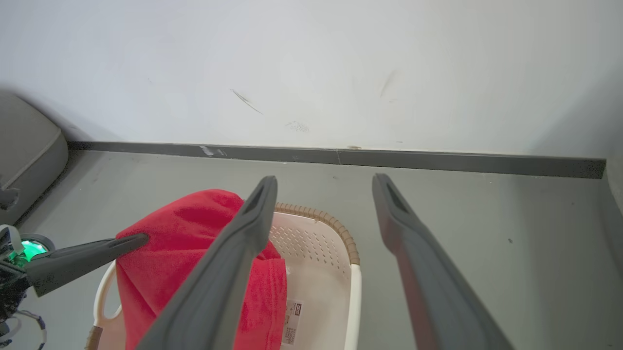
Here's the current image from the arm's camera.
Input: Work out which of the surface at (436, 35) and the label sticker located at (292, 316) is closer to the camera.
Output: the surface at (436, 35)
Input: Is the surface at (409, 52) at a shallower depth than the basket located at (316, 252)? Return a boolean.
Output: true
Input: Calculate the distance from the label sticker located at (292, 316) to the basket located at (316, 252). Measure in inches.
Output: around 3.9 in
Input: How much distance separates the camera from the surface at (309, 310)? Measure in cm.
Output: around 33.8 cm
